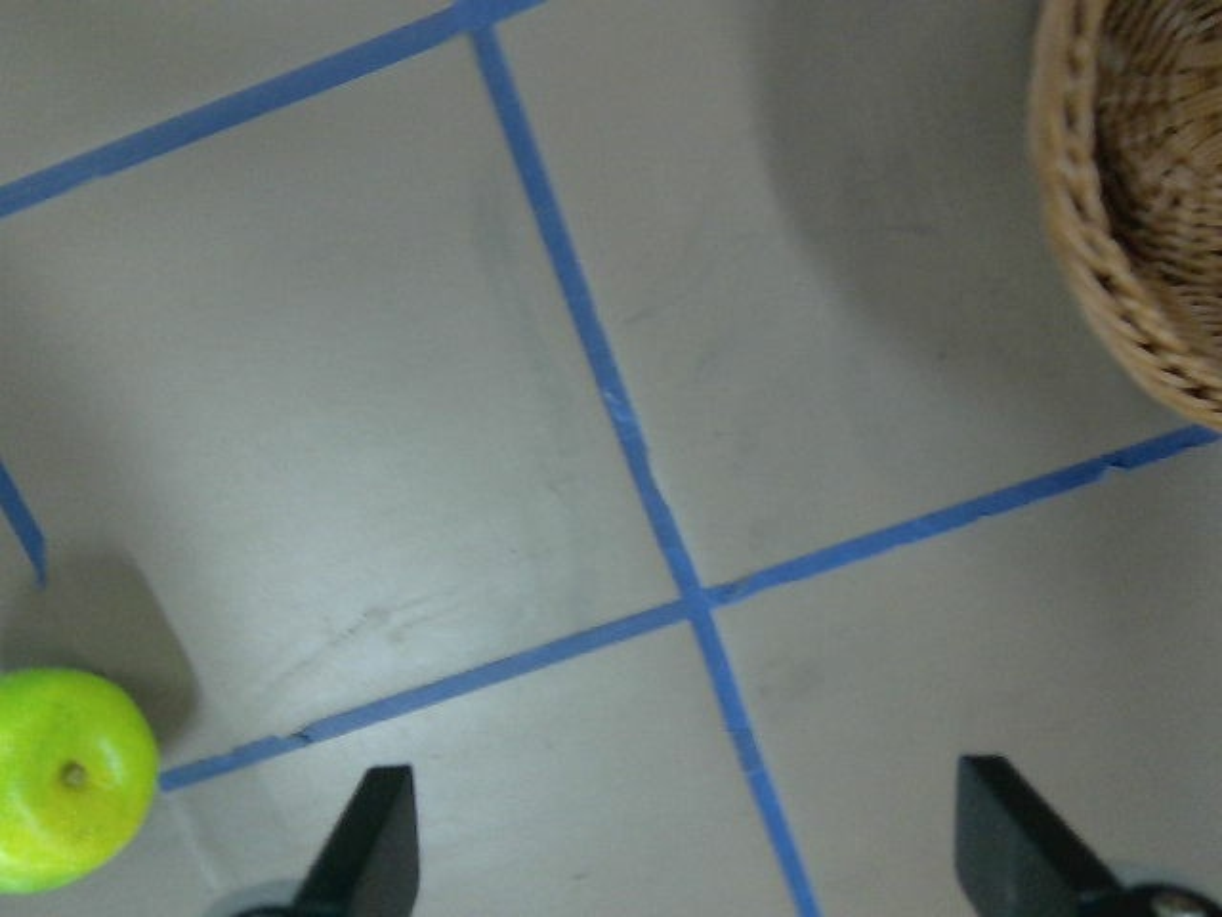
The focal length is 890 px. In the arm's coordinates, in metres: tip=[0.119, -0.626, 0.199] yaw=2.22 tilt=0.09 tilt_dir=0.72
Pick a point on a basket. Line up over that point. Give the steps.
Basket: at (1127, 86)
Going straight down, the gripper lands at: (642, 503)
Error right in the picture ~ 0.170 m
Error up in the picture ~ 0.150 m
Picture right, in the arm's axes = (cos(yaw), sin(yaw)) = (cos(2.22), sin(2.22)) = (-0.605, 0.797)
Picture up, in the arm's axes = (-sin(yaw), cos(yaw)) = (-0.797, -0.605)
Move = error right * picture right + error up * picture up = 0.170 * (-0.605, 0.797) + 0.150 * (-0.797, -0.605) = (-0.222, 0.045) m
New position = tip + move = (0.119, -0.626) + (-0.222, 0.045) = (-0.103, -0.581) m
Length of the move = sqrt((-0.222)**2 + 0.045**2) = 0.227 m
Lined up already (within 0.02 m)? 0.227 >= 0.02, so no
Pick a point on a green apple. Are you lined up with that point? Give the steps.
Green apple: at (79, 749)
Going straight down, the gripper lands at: (642, 503)
Error right in the picture ~ -0.211 m
Error up in the picture ~ -0.078 m
Picture right, in the arm's axes = (cos(yaw), sin(yaw)) = (cos(2.22), sin(2.22)) = (-0.605, 0.797)
Picture up, in the arm's axes = (-sin(yaw), cos(yaw)) = (-0.797, -0.605)
Move = error right * picture right + error up * picture up = -0.211 * (-0.605, 0.797) + (-0.078) * (-0.797, -0.605) = (0.190, -0.121) m
New position = tip + move = (0.119, -0.626) + (0.190, -0.121) = (0.309, -0.747) m
Length of the move = sqrt(0.190**2 + (-0.121)**2) = 0.225 m
Lined up (within 0.02 m)? 0.225 >= 0.02, so no
